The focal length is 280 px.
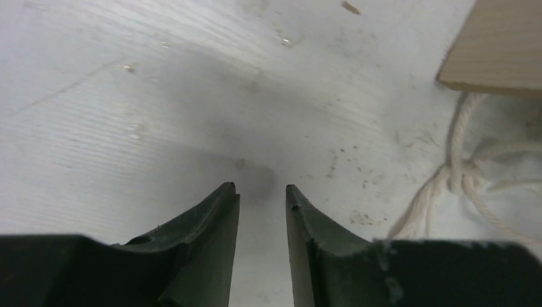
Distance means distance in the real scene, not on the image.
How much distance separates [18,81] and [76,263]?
0.141 meters

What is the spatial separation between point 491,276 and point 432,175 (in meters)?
0.204

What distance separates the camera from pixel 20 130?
0.135 m

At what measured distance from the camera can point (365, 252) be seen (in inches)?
1.50

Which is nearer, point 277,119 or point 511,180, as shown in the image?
point 277,119

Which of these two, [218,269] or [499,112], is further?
[499,112]

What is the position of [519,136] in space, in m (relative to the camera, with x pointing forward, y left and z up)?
(0.219, -0.200, 0.016)

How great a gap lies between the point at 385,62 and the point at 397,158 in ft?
0.220

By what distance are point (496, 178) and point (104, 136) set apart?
0.948 ft

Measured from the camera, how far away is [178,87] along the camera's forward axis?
147 mm

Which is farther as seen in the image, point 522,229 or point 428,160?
point 522,229

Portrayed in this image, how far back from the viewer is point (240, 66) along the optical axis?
0.497ft

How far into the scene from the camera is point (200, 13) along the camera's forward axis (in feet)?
0.457

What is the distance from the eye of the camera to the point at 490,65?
15.1cm

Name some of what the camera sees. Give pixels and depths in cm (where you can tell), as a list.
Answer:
- bed (496, 48): 15.1 cm
- knotted cord (457, 173)

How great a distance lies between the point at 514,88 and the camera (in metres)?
0.137

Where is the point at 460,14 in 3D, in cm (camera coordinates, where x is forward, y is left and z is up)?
(17.4, -12.2, 9.1)

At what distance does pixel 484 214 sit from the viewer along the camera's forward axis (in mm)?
236
